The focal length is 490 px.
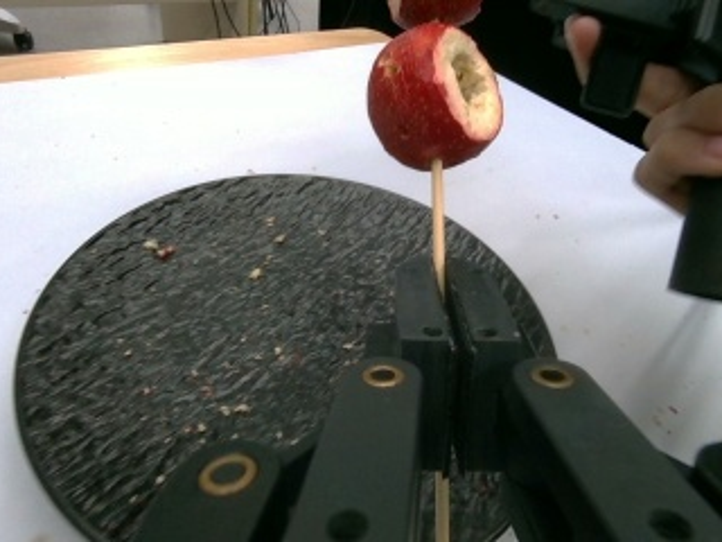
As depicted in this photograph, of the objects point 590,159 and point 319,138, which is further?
point 590,159

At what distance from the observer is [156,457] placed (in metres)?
0.159

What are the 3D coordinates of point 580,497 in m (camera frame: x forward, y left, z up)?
(0.050, -0.023, -0.024)

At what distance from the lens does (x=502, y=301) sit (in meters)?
0.088

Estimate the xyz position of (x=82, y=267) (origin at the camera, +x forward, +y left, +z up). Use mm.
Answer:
(204, 113, 1)

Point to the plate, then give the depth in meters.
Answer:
(134, 339), 0.192 meters

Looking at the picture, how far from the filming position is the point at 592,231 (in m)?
0.331

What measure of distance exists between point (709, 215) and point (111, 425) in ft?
0.653

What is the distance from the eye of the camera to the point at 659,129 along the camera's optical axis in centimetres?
15.7

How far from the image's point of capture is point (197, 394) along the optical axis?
18.2cm

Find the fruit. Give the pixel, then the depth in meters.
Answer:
(432, 95), 0.091 meters

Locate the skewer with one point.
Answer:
(436, 222)

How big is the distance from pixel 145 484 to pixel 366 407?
0.384ft

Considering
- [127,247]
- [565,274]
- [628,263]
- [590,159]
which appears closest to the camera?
[127,247]

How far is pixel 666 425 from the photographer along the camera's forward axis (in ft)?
0.716

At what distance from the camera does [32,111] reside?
1.055 feet

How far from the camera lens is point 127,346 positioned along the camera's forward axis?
18.9 centimetres

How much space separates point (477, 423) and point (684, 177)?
0.405 ft

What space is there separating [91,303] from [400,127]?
0.156m

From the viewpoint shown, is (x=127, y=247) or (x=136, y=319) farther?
(x=127, y=247)
